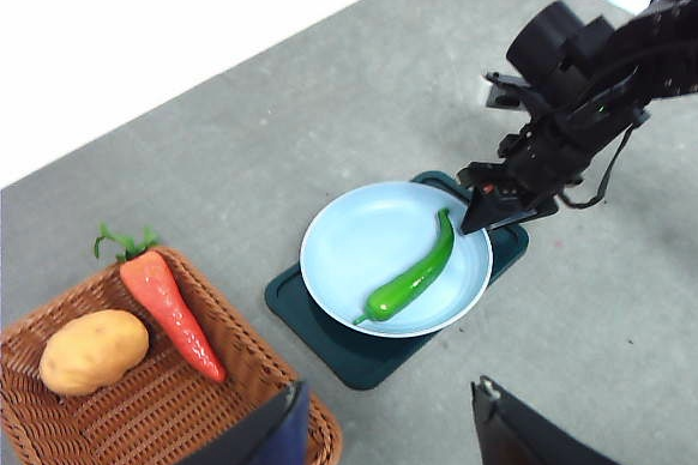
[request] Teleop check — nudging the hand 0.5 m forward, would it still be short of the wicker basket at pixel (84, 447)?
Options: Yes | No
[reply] No
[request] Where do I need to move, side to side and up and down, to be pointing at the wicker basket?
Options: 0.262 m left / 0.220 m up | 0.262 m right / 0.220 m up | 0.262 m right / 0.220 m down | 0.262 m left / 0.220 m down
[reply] 0.262 m left / 0.220 m down
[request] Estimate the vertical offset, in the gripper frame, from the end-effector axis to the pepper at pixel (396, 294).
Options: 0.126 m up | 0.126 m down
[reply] 0.126 m down
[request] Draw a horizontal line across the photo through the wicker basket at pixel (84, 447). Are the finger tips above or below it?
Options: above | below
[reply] above
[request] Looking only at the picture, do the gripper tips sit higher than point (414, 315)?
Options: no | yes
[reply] no
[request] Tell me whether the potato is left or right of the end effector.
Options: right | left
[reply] left
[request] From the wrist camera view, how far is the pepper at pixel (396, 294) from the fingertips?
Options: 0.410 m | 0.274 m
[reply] 0.410 m
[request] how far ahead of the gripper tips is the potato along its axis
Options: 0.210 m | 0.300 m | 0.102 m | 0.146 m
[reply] 0.300 m
